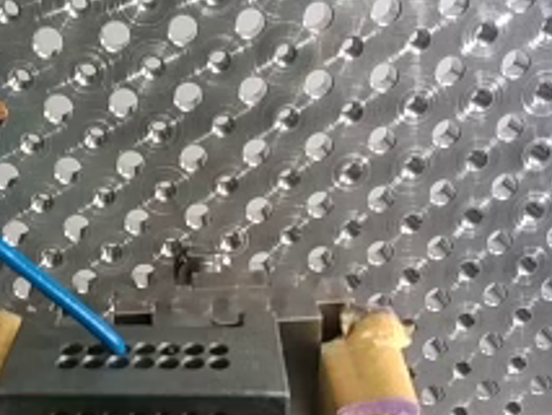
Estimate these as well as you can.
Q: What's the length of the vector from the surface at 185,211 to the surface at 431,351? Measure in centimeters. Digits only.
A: 10.7
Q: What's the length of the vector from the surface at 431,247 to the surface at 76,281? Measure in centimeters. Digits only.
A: 12.2
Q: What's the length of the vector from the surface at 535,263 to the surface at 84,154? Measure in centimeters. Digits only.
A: 16.0
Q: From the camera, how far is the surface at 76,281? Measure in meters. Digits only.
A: 0.257
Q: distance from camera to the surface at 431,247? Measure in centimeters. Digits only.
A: 27.6
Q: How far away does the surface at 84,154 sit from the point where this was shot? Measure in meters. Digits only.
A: 0.241
